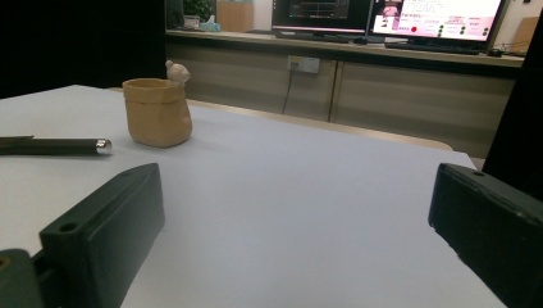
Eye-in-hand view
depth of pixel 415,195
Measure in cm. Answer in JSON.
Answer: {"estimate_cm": 29}
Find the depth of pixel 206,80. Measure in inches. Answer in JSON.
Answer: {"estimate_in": 69}
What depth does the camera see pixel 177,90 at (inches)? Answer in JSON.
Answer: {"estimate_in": 14}
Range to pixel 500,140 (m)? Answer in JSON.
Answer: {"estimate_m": 1.02}
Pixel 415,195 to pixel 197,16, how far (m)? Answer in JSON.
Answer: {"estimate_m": 2.33}
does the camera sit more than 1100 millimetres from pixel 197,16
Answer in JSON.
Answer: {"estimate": true}
